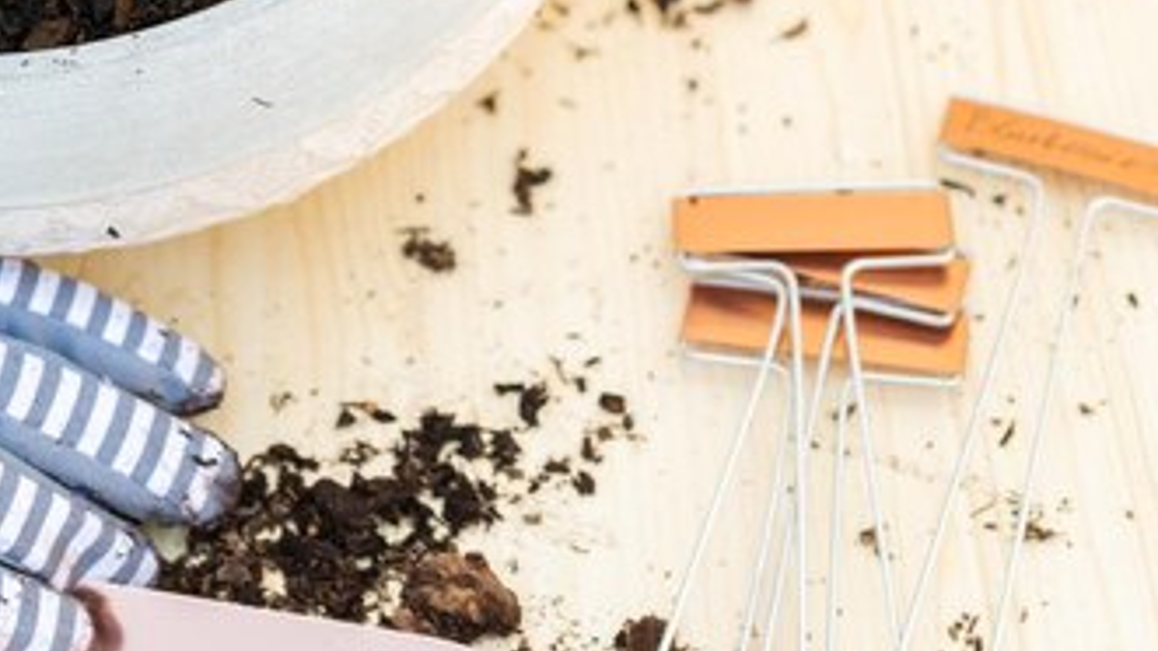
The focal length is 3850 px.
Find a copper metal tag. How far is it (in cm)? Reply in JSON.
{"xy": [872, 330], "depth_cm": 87.6}
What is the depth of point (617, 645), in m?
0.840
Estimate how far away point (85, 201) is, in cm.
81.9
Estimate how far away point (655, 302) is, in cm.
89.0
